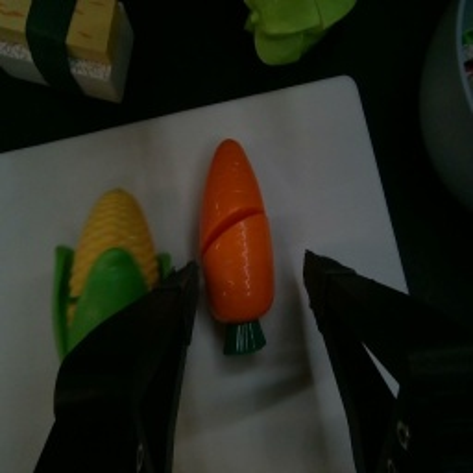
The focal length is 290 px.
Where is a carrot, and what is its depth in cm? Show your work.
Position in the image: (235, 237)
Endpoints: (200, 250), (270, 242)
Span in the image = √((270 - 200)² + (250 - 242)²) = 70 px
Physical span ≈ 3.3 cm
Depth = focal length · physical span / span in the image = 290 · 3.3 / 70 = 13.7 cm
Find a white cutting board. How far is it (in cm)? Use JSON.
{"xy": [278, 407], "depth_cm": 14.6}
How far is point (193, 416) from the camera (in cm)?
14.3
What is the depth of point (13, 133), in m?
0.163
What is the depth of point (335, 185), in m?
0.170
